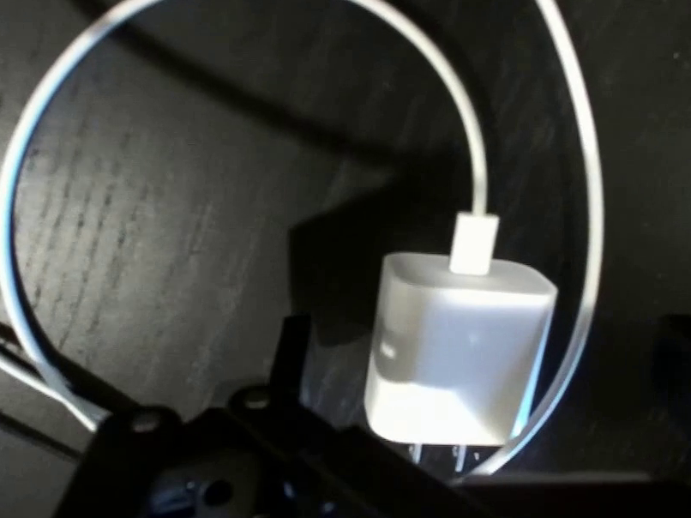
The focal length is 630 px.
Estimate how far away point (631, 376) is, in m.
0.196
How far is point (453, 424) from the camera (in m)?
0.156
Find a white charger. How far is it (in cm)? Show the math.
Pixel: (466, 303)
Edge pixels: (446, 444), (478, 215)
Size in pixels = √((478 − 446)² + (444 − 215)²) = 231 px
Physical size ≈ 5.8 cm
Depth = focal length × physical size ÷ size in pixels = 630 × 5.8 ÷ 231 = 15.8 cm
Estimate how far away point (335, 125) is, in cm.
16.0
